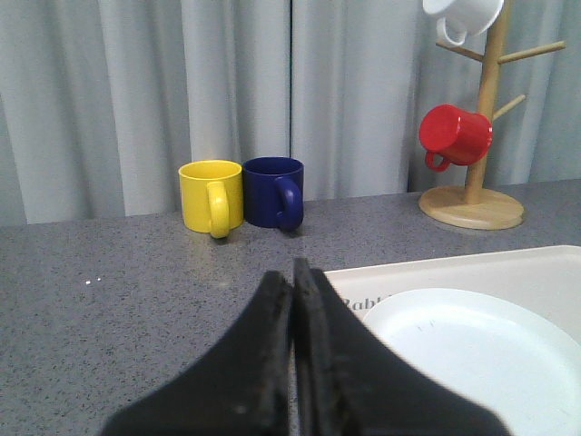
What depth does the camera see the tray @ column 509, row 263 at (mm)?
530 millimeters

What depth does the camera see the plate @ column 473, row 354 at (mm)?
387 millimeters

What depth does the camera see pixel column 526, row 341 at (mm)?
396 millimeters

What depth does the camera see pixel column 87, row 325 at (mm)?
435 millimeters

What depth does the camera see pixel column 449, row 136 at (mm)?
579 millimeters

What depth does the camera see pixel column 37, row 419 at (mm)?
332 millimeters

